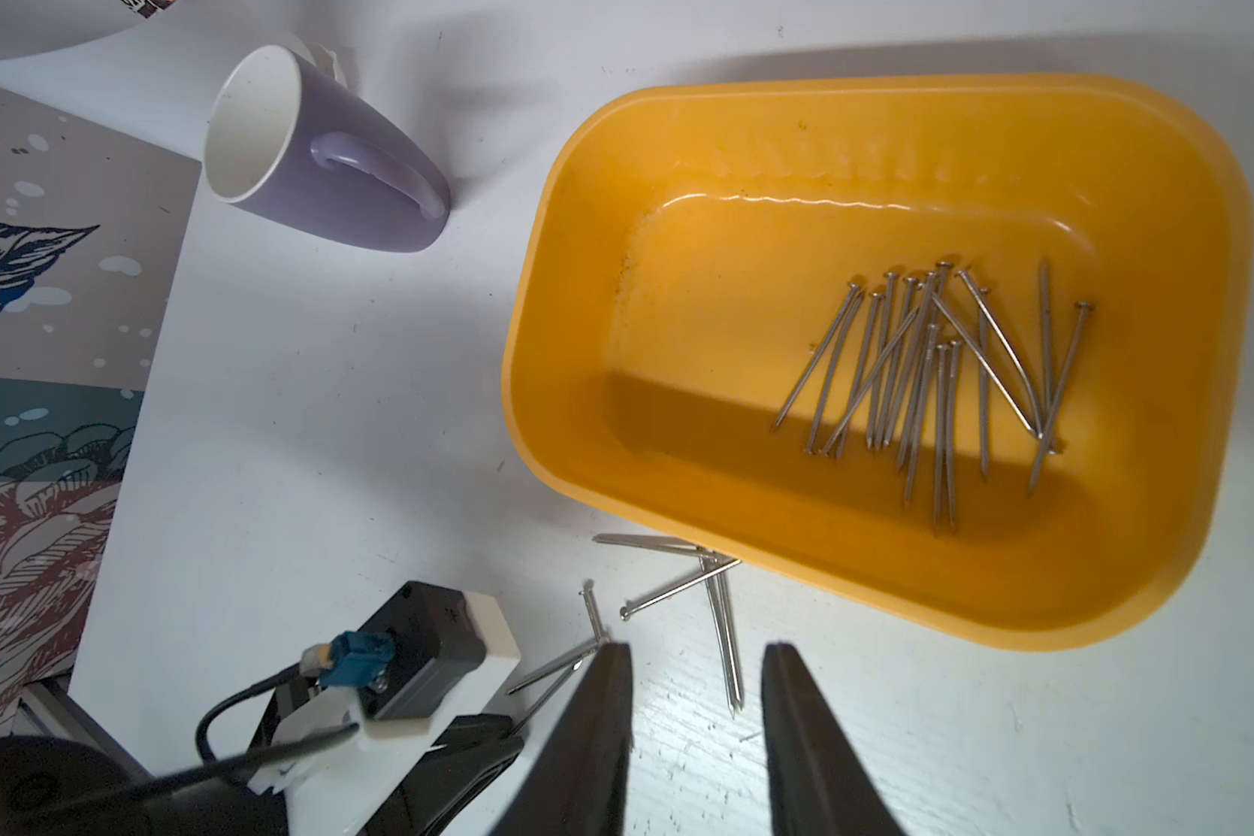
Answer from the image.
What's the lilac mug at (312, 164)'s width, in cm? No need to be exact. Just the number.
7
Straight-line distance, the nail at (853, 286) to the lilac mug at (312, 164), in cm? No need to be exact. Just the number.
27
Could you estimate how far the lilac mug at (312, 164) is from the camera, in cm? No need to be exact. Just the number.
25
